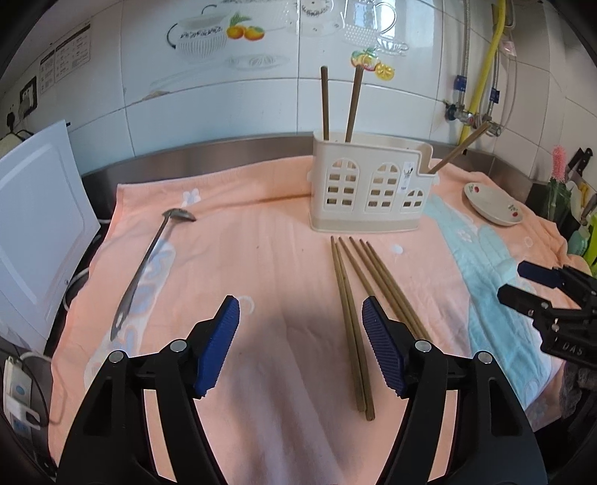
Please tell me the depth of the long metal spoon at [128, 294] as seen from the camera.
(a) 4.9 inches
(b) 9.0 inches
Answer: (b)
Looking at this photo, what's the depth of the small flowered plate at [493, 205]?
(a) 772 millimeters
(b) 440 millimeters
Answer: (b)
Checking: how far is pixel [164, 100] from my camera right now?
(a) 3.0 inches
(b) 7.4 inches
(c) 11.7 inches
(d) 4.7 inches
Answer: (c)
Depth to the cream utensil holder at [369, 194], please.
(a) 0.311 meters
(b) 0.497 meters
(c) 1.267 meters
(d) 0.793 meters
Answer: (a)
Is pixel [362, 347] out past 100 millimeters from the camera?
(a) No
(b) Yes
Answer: (b)
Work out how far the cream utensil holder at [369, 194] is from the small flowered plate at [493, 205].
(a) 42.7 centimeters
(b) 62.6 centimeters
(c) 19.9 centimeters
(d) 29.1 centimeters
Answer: (a)
